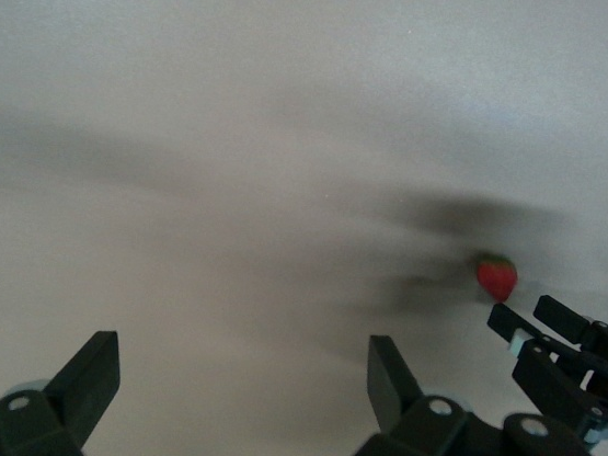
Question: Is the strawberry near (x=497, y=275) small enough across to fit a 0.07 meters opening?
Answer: yes

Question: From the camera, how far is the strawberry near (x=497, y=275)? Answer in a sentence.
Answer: The camera is separated from the strawberry near (x=497, y=275) by 0.364 meters.

